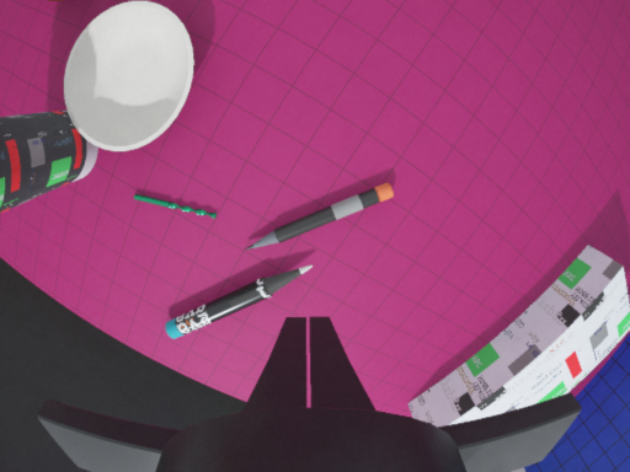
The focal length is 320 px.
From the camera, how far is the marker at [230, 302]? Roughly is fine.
23 centimeters
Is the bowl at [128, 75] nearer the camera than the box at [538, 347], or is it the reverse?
the bowl
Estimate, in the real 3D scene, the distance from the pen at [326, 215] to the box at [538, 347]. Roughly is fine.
22 centimeters
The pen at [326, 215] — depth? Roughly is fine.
21 centimeters
